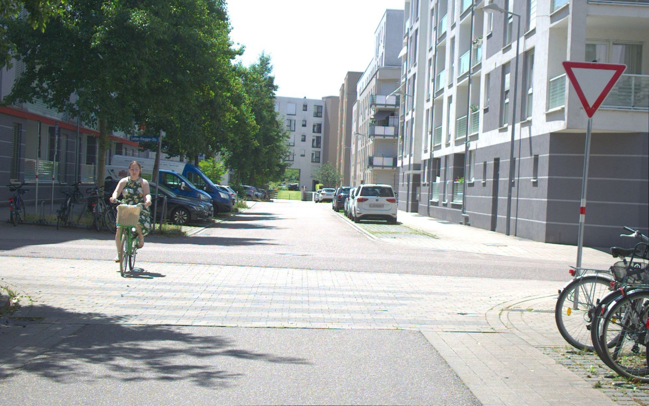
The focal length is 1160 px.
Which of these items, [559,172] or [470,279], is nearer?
[470,279]

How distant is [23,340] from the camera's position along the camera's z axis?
11.1m

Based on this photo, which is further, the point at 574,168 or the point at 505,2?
the point at 505,2

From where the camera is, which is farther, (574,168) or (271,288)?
(574,168)

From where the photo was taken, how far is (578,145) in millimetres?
32344

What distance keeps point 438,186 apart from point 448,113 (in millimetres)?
3895

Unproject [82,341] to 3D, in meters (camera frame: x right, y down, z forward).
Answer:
(-2.26, 1.33, 10.91)

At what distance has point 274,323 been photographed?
41.7ft

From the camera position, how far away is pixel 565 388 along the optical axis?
890 cm

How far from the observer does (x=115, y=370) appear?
30.5ft

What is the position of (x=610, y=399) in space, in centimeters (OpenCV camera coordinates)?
(212, 146, 851)

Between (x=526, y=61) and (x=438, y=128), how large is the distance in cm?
2687

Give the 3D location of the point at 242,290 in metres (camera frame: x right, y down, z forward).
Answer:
(-1.12, 1.28, 16.26)

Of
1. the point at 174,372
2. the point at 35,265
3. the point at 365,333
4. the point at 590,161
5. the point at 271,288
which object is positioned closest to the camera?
the point at 174,372

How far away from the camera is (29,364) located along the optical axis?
957 cm

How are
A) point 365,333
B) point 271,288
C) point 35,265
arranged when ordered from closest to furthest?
point 365,333, point 271,288, point 35,265

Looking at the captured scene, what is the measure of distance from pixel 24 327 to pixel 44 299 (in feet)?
7.46

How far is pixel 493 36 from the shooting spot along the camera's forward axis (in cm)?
4627

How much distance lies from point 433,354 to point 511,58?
31977 millimetres

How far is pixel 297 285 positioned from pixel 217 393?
9.13 metres

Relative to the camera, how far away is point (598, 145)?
104 feet

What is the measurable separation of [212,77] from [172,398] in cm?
2647

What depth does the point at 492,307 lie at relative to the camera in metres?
15.4
